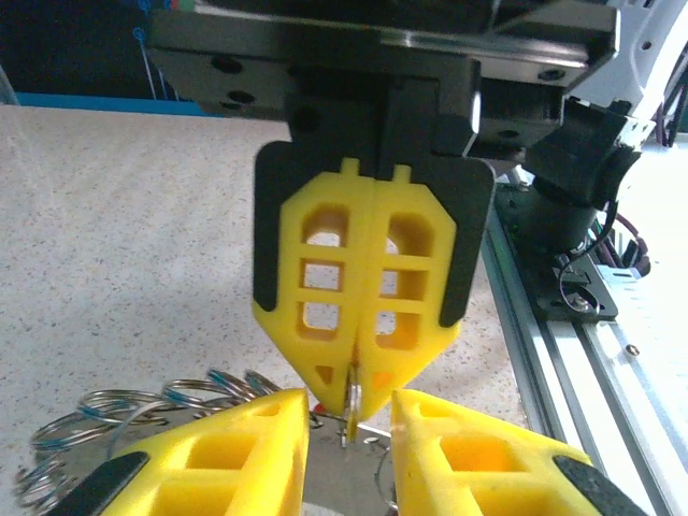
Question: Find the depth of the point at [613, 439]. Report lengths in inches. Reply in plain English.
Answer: The distance between the lens and the point at [613, 439] is 10.8 in.

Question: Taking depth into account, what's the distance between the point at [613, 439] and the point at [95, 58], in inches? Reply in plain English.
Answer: A string stretched from the point at [613, 439] to the point at [95, 58] would measure 30.9 in.

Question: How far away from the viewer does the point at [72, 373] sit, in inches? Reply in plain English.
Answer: Relative to the camera, the point at [72, 373] sits at a depth of 11.6 in.

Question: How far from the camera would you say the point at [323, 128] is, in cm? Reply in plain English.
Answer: The camera sees the point at [323, 128] at a depth of 8.9 cm.

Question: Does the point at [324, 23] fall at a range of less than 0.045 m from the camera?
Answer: No

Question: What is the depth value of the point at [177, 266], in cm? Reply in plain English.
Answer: Measured from the camera, the point at [177, 266] is 38.0 cm away.

